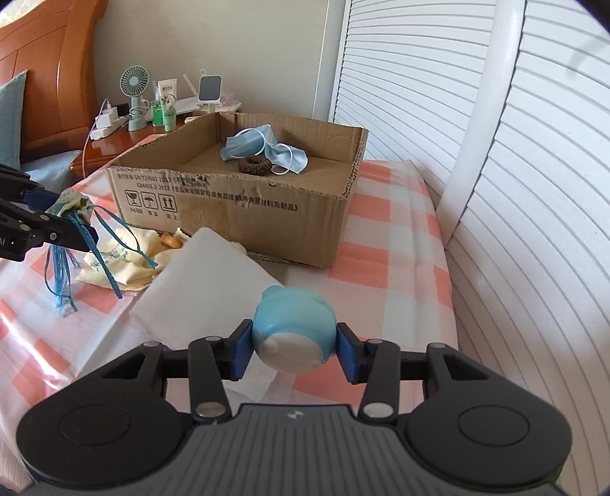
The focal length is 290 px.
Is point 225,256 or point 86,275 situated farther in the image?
point 86,275

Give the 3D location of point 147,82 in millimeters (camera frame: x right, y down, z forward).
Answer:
(-449, -538, 644)

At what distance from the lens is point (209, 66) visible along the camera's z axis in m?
0.797

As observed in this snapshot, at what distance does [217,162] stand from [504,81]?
401 millimetres

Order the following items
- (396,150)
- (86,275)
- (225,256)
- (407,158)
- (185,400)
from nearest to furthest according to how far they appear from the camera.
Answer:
(185,400) < (225,256) < (86,275) < (407,158) < (396,150)

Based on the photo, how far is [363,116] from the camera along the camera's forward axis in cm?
69.9

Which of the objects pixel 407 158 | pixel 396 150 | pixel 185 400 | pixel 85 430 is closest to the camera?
pixel 85 430

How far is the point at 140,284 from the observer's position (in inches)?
8.61

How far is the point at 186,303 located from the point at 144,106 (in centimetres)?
85.0

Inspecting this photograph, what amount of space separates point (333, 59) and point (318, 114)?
228 mm

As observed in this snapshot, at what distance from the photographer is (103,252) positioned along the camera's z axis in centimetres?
25.7

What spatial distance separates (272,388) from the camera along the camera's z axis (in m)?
0.174

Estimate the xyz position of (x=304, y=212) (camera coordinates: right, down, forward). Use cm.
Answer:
(0.6, -3.8, 21.9)

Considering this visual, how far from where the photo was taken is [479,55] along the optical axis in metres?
0.263

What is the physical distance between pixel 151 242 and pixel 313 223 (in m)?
0.159

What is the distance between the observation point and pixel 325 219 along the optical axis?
0.718 ft

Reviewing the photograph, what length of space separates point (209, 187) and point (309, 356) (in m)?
0.164

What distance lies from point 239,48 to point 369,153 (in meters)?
0.604

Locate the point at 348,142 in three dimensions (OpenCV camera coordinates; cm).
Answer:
(7.9, -18.1, 40.4)

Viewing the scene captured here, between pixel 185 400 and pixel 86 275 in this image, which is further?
pixel 86 275

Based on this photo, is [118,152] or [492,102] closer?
[492,102]

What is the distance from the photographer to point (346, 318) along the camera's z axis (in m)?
0.222

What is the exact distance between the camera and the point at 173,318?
0.164 metres
